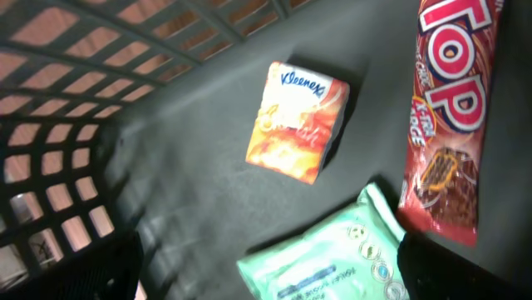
Prompt: To separate the mint-green wipes pack at x=333, y=262 from the gripper, is it good advice to move the mint-green wipes pack at x=333, y=262 toward the camera image's right?
Response: Yes

Prompt: If this photo were flipped upside down, would the orange Kleenex tissue pack at x=296, y=122 appear below the mint-green wipes pack at x=333, y=262?
Response: Yes

